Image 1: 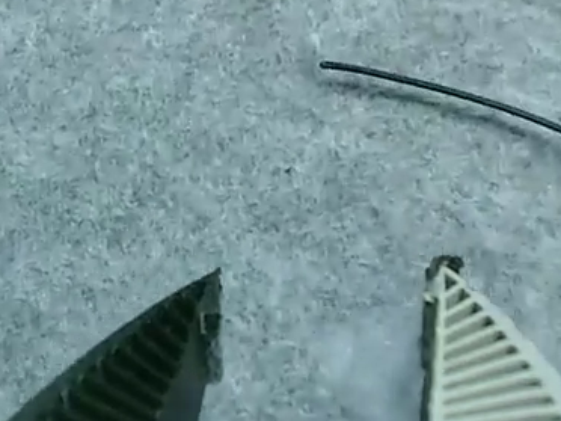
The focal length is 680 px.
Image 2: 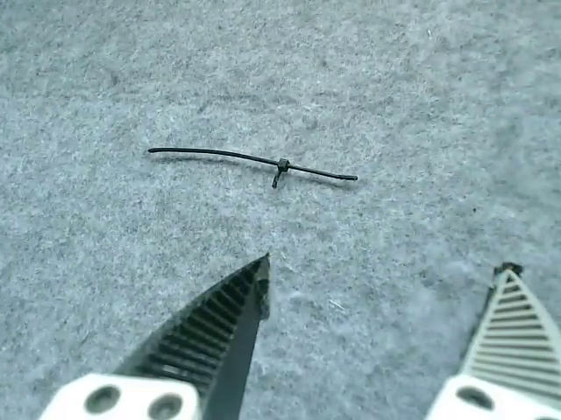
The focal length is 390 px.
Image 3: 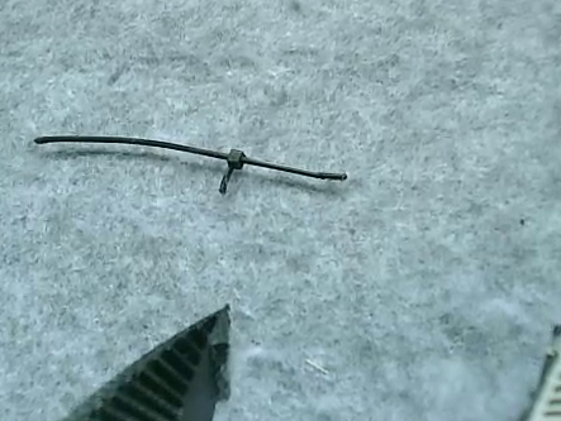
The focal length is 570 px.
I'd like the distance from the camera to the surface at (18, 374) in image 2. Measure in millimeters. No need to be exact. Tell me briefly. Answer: 192 millimeters or so.
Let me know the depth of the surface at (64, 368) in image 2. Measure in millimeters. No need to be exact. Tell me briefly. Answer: 186 millimeters from the camera.
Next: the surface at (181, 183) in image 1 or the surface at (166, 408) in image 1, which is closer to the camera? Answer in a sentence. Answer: The surface at (166, 408) in image 1 is closest.
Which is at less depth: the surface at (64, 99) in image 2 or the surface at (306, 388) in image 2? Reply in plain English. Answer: The surface at (306, 388) in image 2, by the look of it.
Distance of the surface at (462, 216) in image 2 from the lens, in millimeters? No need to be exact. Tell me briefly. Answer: About 156 millimeters from the camera.
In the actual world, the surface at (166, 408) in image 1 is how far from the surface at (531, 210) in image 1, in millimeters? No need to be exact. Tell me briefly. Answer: Straight line: 94 millimeters.
